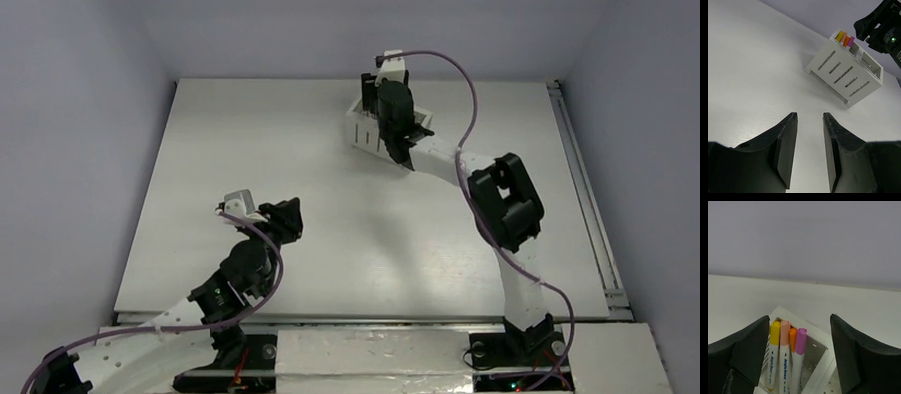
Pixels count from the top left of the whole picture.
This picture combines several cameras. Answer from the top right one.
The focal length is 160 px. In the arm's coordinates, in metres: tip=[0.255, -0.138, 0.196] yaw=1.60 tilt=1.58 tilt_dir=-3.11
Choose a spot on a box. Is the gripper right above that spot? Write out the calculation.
Box: at (845, 73)
Going straight down, the gripper lands at: (753, 166)
Gap right in the image ≈ 0.168 m
Gap up in the image ≈ 0.250 m
Image right, in the arm's axes = (cos(yaw), sin(yaw)) = (cos(1.60), sin(1.60)) = (-0.029, 1.000)
Image up, in the arm's axes = (-sin(yaw), cos(yaw)) = (-1.000, -0.029)
Move = gap right × image right + gap up × image up = 0.168 × (-0.029, 1.000) + 0.250 × (-1.000, -0.029) = (-0.255, 0.161) m
Goal = tip + move = (0.255, -0.138) + (-0.255, 0.161) = (0.000, 0.023) m
Distance to move = √((-0.255)² + 0.161²) = 0.302 m
Lined up (within 0.02 m)? 0.302 ≥ 0.02, so no
